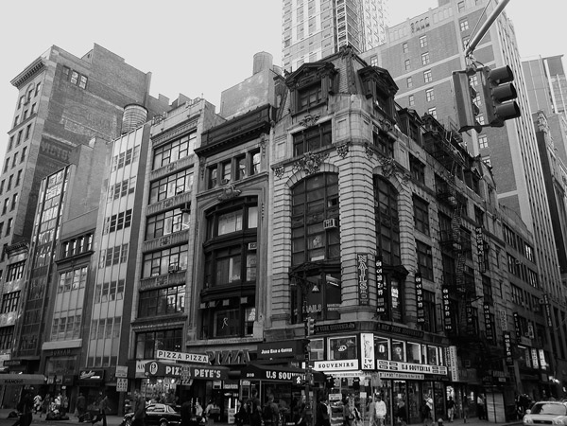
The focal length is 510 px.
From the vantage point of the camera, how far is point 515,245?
6372 centimetres

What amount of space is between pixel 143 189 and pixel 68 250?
13438mm

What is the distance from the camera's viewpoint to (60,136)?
73812 mm

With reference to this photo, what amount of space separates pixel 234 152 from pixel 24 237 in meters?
40.1

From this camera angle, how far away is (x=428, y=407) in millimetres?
30297

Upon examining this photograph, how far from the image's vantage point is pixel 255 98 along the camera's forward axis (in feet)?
157

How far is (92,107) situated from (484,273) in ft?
198

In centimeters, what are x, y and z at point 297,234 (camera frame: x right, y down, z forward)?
(100, 155, 3722)

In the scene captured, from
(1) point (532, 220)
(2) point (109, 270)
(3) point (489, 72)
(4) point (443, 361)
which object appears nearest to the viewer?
(3) point (489, 72)

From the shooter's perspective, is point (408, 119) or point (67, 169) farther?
point (67, 169)

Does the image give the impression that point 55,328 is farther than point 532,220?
No

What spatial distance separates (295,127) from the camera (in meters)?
39.5

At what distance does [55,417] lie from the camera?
3631 cm

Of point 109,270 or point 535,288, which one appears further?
point 535,288

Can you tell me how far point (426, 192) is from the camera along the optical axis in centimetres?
4419

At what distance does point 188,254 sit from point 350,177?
16.1 meters

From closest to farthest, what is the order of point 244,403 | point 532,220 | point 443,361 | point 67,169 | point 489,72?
point 489,72 < point 244,403 < point 443,361 < point 67,169 < point 532,220

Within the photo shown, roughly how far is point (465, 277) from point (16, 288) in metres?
51.8

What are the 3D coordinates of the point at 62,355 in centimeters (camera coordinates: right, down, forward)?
(-2205, 1421, 5097)

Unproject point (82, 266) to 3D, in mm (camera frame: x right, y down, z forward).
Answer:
(-21004, 5585, 53344)

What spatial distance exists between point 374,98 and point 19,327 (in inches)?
1864

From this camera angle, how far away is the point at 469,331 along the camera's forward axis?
137 feet

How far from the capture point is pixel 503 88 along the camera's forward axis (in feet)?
28.2
